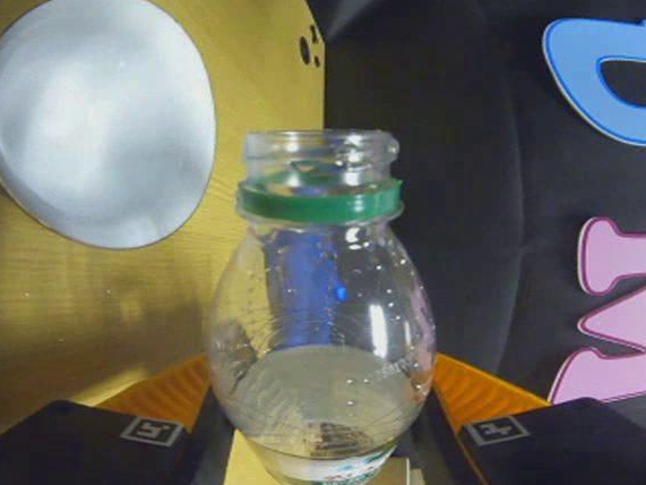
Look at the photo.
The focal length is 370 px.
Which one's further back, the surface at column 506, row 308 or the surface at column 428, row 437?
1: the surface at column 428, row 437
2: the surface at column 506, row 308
2
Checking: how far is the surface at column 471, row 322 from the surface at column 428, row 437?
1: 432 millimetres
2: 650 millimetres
1
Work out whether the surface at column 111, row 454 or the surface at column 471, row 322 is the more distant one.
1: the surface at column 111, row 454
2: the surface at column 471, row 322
2
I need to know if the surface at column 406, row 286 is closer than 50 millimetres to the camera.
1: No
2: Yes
1
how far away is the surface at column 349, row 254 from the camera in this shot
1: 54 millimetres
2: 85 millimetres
2
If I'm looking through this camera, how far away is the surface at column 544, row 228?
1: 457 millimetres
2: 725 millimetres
1
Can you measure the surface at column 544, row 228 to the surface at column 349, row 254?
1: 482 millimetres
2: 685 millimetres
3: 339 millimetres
1
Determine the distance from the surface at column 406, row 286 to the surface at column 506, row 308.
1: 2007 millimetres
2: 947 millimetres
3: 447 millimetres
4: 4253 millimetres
3
